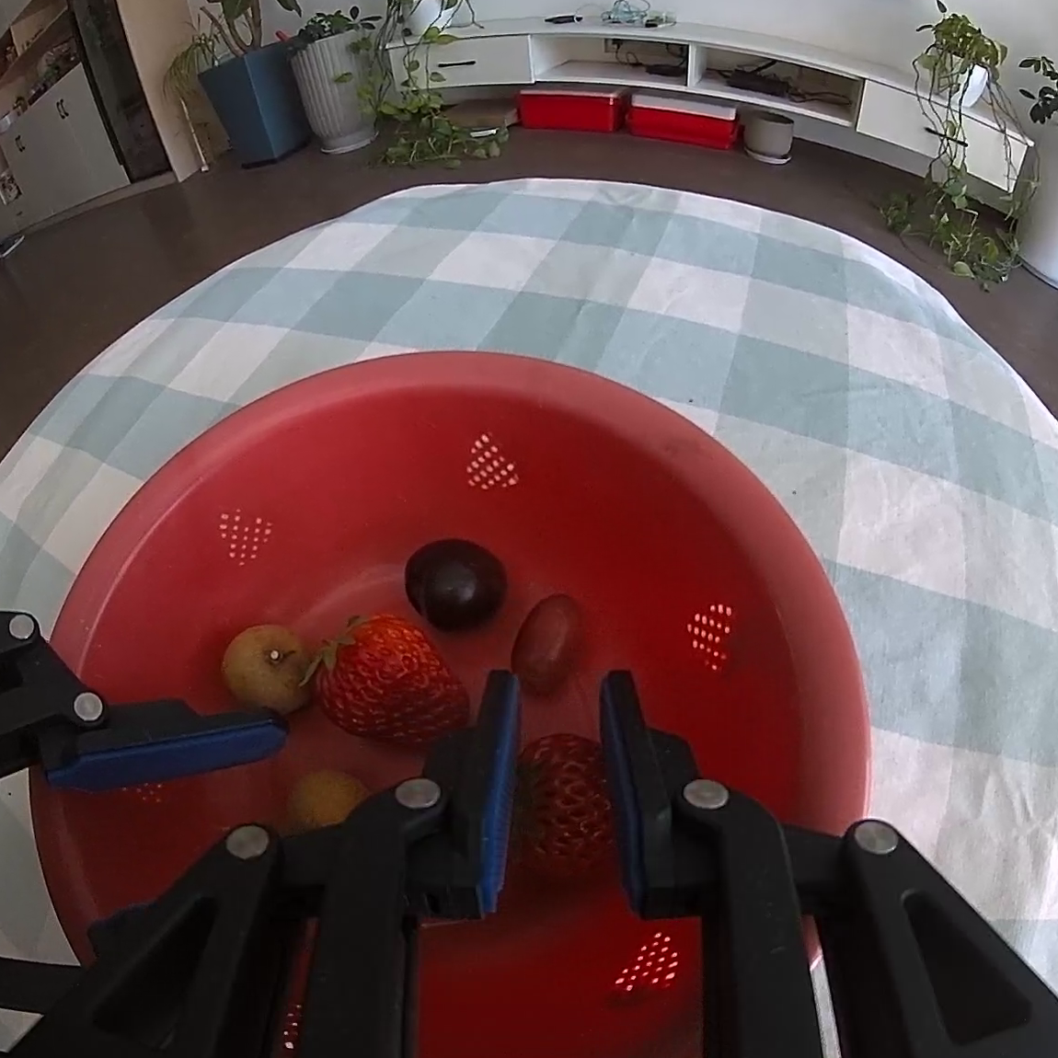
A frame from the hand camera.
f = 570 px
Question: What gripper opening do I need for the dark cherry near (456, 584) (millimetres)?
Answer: 29 millimetres

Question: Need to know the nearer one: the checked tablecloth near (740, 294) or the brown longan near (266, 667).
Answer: the brown longan

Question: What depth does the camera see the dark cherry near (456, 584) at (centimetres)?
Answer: 15.0 centimetres

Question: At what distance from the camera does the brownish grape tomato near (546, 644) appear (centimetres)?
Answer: 14.9 centimetres

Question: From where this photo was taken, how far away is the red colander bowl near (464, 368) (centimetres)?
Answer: 15.0 centimetres

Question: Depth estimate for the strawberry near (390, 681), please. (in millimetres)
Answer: 131 millimetres

